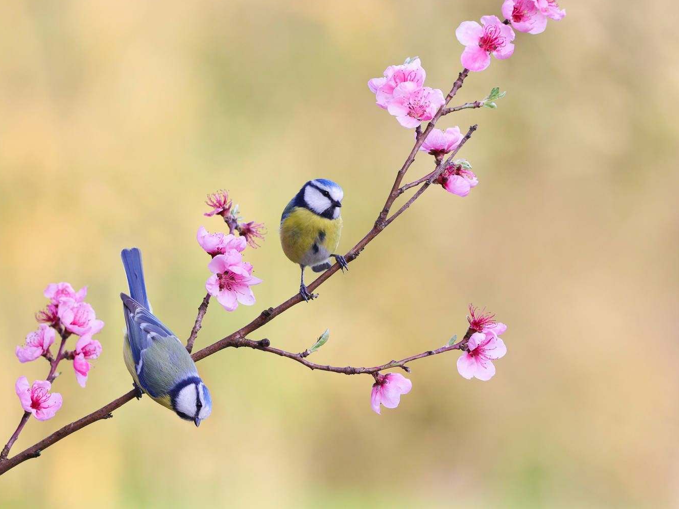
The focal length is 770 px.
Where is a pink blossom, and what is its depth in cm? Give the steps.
Pixel: (230, 281)
Edges: (224, 254), (237, 308)
Size in pixels = sqrt((237 - 224)**2 + (308 - 254)**2) = 56 px
Actual size ~ 3.2 cm
Distance from the camera = focal length * actual size / size in pixels = 770 * 3.2 / 56 = 44.0 cm
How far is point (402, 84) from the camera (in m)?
0.445
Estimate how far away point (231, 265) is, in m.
0.437
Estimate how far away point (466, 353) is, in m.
0.447
